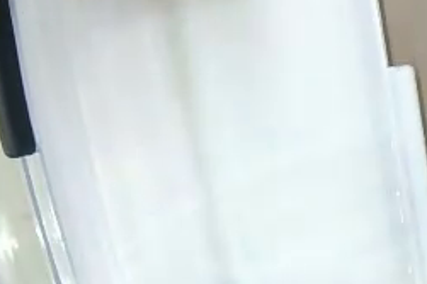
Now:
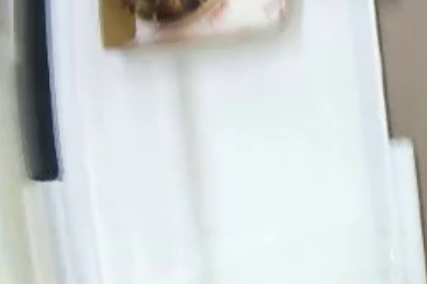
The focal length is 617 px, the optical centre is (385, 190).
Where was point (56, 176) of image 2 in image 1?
[34, 149]
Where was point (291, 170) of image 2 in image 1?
[289, 99]
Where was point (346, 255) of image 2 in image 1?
[350, 183]
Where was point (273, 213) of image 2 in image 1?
[273, 143]
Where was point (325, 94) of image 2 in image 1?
[319, 19]
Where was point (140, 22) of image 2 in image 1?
out of view
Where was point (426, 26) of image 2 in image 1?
out of view
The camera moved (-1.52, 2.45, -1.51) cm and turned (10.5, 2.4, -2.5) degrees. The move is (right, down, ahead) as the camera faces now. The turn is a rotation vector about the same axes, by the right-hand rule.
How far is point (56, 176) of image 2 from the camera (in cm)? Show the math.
In image 1: (34, 149)
Lens distortion: too large to triangulate
Estimated depth ≈ 24.0 cm
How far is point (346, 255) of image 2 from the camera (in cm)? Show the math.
In image 1: (350, 183)
Lens distortion: small
Corrected for the turn = (350, 183) rotated by (-10.5, -2.4, 2.5) degrees = (321, 295)
Parallax in y = 295 − 255 = 40 px
Pixels from centre = 295 − 190 = 105 px
Depth = (focal length × move down − pixels from centre × move ahead) / parallax = (617 × 2.45 − 105 × (-1.51)) / 40 = (1511.65 − (-158.55)) / 40 = 1670.2 / 40 = 41.8 cm
